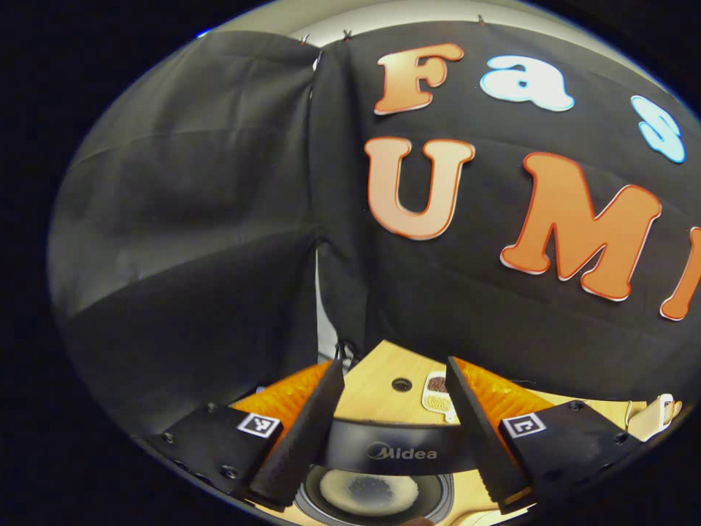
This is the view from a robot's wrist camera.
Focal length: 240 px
Question: Which lies at a shorter distance from the camera: pixel (x=253, y=228) or pixel (x=318, y=427)?
A: pixel (x=253, y=228)
B: pixel (x=318, y=427)
Answer: B

Question: depth of pixel (x=550, y=248)
A: 0.53 m
B: 0.36 m
C: 1.19 m
D: 0.80 m
Answer: B

Question: is pixel (x=353, y=308) further away than 2 m from cam
A: No
B: Yes
Answer: A

Question: Is the distance from the camera to pixel (x=573, y=244) greater than the distance to pixel (x=311, y=183)?
A: No
B: Yes
Answer: A

Question: Measure how far pixel (x=318, y=427) and pixel (x=311, y=183) are from each other.
A: 0.46 m
B: 0.88 m
Answer: B

Question: How far is pixel (x=253, y=228) away from pixel (x=550, y=248)?
A: 0.79 m
B: 0.17 m
C: 1.69 m
D: 0.37 m
Answer: A

Question: What's the camera's distance to pixel (x=209, y=284)?
A: 1.52 m
B: 0.58 m
C: 0.94 m
Answer: B

Question: Q: distance between pixel (x=209, y=284) and pixel (x=353, y=308)?
A: 0.92 m
B: 0.43 m
C: 0.29 m
D: 0.63 m
Answer: D

